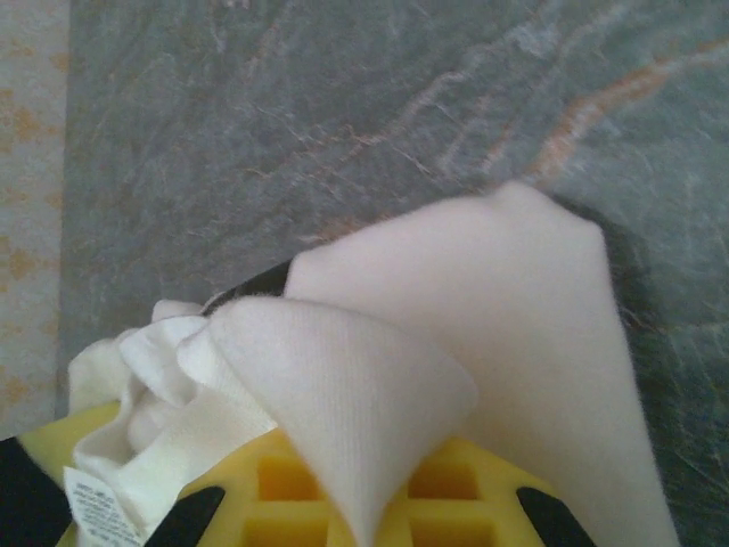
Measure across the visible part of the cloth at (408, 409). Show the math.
Physical size ~ 13.0 cm
Edge pixels: (109, 484), (628, 355)
Size in pixels = sqrt((628 - 109)**2 + (484 - 355)**2) = 535 px
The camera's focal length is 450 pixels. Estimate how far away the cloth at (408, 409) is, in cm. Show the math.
Depth = focal length * physical size / size in pixels = 450 * 13.0 / 535 = 10.9 cm
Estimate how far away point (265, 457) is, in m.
0.07
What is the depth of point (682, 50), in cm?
8.8
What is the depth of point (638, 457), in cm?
8.9
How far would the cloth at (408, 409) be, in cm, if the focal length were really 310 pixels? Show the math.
Depth = focal length * physical size / size in pixels = 310 * 13.0 / 535 = 7.5 cm
